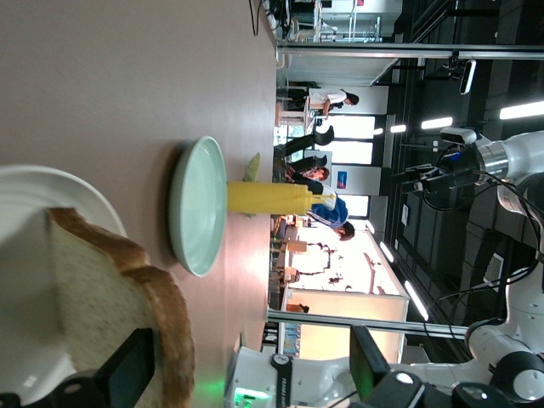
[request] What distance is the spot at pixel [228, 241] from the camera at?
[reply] Depth: 71.8 centimetres.
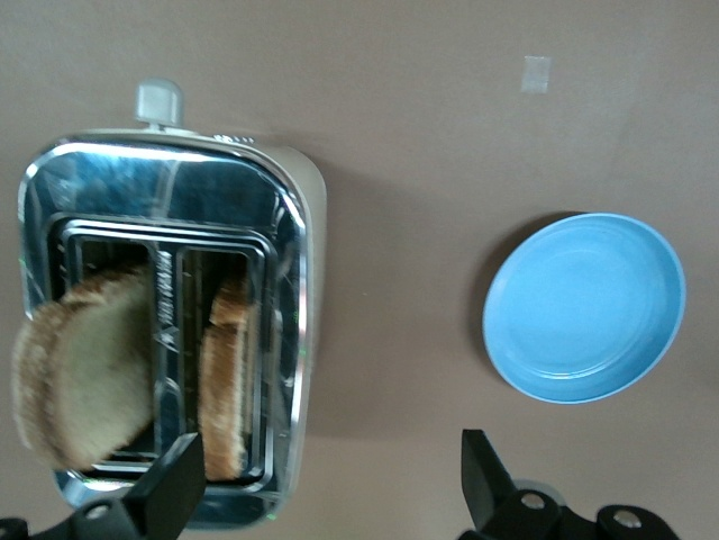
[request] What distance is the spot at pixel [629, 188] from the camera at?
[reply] Depth: 41.3 centimetres.
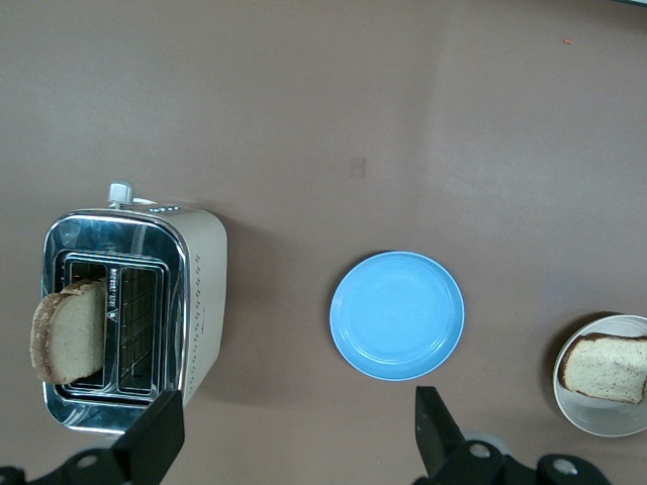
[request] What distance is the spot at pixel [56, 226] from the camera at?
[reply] Depth: 39.7 centimetres.
